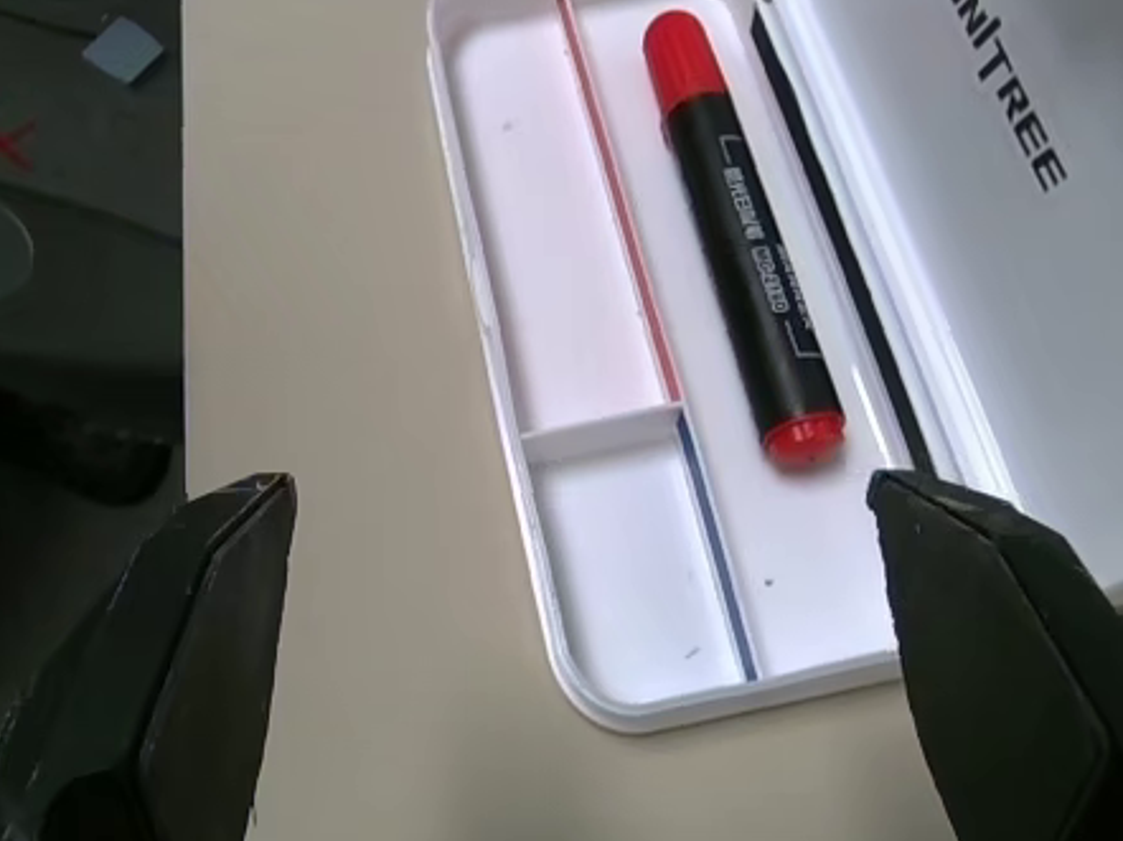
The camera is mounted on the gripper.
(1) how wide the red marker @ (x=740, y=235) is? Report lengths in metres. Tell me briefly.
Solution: Close to 0.016m.
